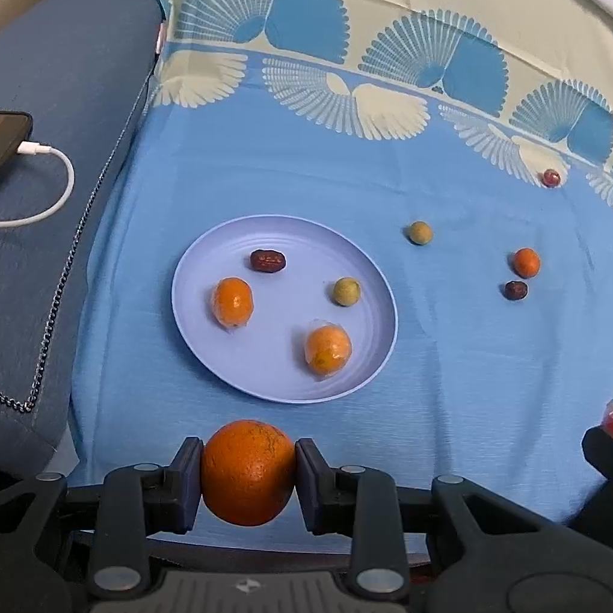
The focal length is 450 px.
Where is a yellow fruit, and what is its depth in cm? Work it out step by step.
Location: (326, 346)
Edge pixels: (306, 360), (349, 338)
Size in the image = √((349 - 306)² + (360 - 338)²) = 48 px
Actual size ≈ 4.0 cm
Depth = focal length × actual size / size in the image = 450 × 4.0 / 48 = 37.5 cm
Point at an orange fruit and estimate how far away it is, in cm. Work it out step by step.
Location: (249, 458)
Edge pixels: (248, 420), (248, 526)
Size in the image = 526 - 420 = 106 px
Actual size ≈ 3.3 cm
Depth = focal length × actual size / size in the image = 450 × 3.3 / 106 = 14.0 cm
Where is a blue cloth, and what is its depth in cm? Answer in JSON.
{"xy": [490, 390], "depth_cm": 38.9}
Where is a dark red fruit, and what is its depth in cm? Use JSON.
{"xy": [517, 289], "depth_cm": 44.7}
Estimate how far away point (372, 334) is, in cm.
39.3
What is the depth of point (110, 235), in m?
0.411
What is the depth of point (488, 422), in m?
0.371
